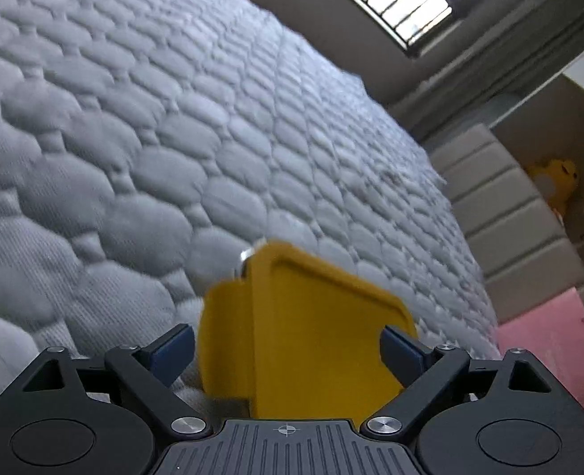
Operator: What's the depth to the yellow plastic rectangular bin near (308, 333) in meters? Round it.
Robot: 0.20 m
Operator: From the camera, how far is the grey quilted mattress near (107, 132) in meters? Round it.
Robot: 0.26 m
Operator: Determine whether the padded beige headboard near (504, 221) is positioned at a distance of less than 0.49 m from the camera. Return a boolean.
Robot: False
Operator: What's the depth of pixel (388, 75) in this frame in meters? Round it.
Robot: 1.92 m
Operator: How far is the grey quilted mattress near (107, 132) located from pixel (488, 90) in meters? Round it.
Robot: 2.33 m
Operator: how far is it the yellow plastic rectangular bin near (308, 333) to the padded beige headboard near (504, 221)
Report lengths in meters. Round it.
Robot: 1.11 m
